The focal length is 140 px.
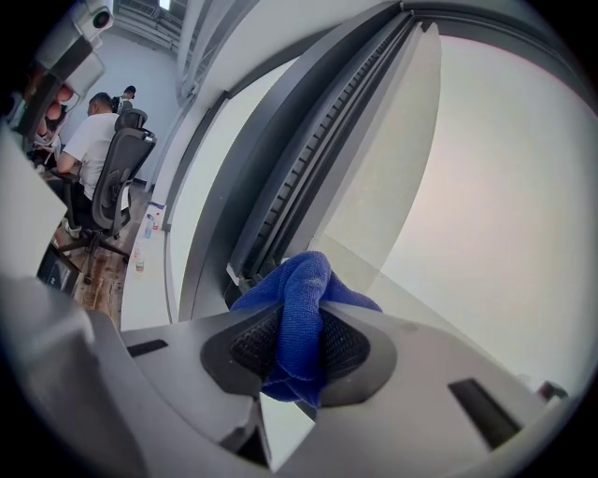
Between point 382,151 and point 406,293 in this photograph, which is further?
point 382,151

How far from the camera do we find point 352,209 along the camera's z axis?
0.171m

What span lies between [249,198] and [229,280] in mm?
113

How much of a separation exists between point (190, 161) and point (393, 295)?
1.796m

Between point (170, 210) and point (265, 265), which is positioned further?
point (170, 210)

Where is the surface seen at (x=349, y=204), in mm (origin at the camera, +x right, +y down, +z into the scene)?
(61, -38, 174)

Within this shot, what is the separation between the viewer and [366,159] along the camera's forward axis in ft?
0.552

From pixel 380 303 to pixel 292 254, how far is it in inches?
4.53

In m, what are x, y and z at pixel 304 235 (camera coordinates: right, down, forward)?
(0.003, 0.001, 0.165)

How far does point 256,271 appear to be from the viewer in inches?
5.96

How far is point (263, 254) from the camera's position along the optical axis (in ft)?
0.487

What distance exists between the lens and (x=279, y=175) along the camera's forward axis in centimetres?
13.1

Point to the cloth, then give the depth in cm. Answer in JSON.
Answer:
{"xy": [301, 297], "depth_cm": 9.1}

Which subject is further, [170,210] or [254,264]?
[170,210]

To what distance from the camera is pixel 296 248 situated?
16.8 centimetres

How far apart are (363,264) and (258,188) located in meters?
0.145

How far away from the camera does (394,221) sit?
0.141 meters

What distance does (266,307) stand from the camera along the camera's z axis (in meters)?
0.088
